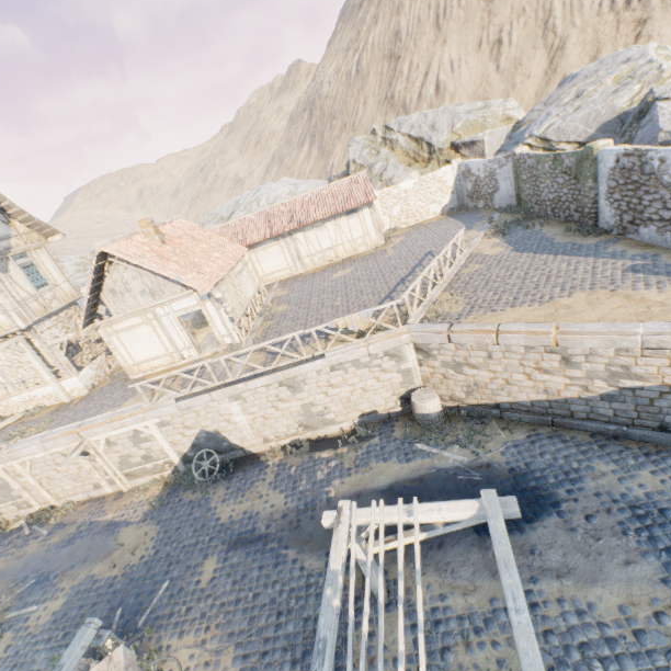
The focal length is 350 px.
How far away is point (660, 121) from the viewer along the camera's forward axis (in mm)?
12813

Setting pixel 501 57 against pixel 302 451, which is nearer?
pixel 302 451

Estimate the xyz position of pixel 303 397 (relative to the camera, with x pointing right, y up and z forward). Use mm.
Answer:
(-1211, -2316, 13182)

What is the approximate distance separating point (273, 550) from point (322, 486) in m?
2.38

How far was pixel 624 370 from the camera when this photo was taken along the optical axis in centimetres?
890

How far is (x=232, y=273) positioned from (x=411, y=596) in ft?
48.9

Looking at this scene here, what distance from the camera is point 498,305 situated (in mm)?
11606

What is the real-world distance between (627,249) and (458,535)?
36.0 ft

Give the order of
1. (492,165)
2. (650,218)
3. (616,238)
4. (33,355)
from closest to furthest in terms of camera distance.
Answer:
(650,218) → (616,238) → (33,355) → (492,165)

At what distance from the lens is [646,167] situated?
11.1 metres

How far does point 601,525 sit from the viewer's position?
8.10 m

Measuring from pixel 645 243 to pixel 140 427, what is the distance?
19302 mm

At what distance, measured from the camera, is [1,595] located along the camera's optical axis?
12147mm

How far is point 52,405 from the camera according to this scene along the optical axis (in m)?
17.5

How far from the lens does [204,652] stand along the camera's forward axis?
8.50 m

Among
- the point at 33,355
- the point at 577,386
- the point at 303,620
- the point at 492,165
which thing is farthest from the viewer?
the point at 492,165

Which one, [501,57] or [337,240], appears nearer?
[337,240]

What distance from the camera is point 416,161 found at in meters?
27.8

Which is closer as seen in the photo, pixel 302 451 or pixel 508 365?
pixel 508 365

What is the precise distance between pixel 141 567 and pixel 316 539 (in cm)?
599

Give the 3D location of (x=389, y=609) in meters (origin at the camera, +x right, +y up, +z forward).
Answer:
(1.24, -6.23, 8.03)

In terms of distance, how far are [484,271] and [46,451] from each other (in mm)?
19137

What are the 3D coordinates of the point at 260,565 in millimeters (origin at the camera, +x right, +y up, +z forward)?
(-2134, -6528, 9998)
